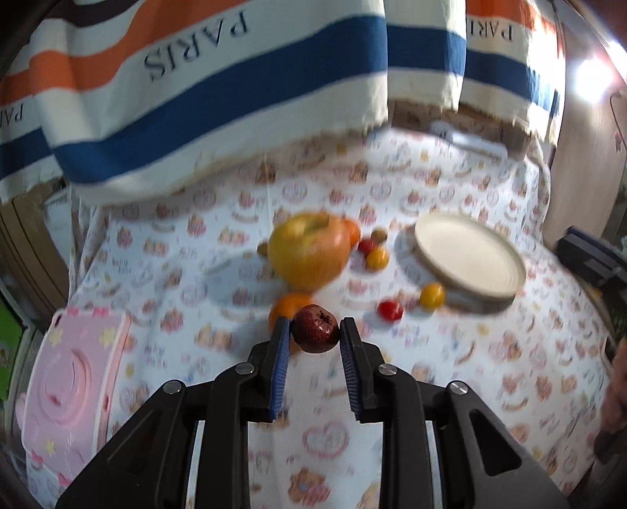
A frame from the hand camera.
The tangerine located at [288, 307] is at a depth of 8 in.
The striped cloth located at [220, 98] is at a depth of 8 in.
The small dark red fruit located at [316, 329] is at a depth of 4 in.
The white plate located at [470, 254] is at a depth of 12 in.
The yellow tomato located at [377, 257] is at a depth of 11 in.
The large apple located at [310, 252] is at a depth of 9 in.
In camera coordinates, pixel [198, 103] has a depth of 8 in.
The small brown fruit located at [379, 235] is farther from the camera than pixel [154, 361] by 5 in.
